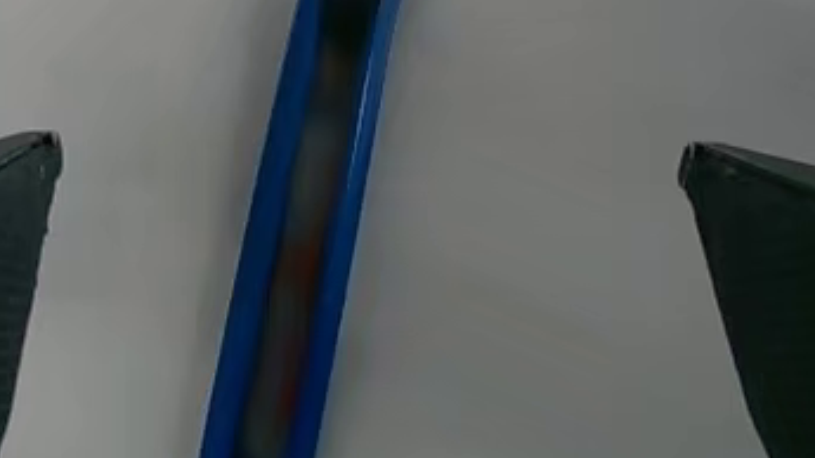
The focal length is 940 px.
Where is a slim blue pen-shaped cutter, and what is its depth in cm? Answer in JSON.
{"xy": [265, 414], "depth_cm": 12.9}
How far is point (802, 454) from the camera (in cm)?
7.9
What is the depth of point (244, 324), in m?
0.13
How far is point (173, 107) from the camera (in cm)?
15.0
